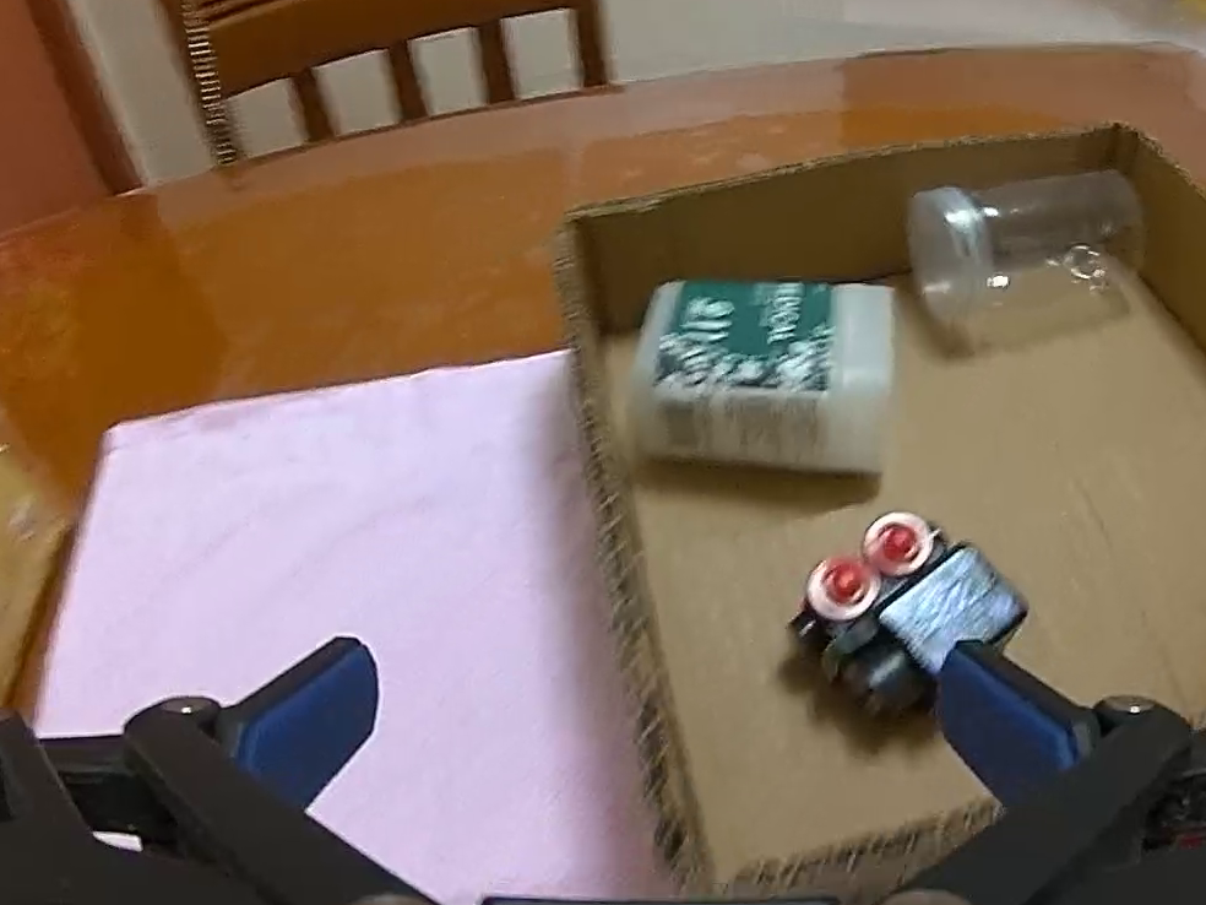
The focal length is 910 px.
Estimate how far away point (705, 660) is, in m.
0.26
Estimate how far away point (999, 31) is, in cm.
232.7
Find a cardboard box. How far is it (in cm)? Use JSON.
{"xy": [1149, 469], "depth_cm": 28.7}
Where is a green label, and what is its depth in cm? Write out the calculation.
Position in the image: (733, 336)
Endpoints: (662, 336), (833, 338)
Span in the image = sqrt((833 - 662)**2 + (338 - 336)**2) = 171 px
Physical span ~ 5.5 cm
Depth = focal length * physical span / span in the image = 910 * 5.5 / 171 = 29.3 cm
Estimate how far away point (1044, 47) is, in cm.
56.2
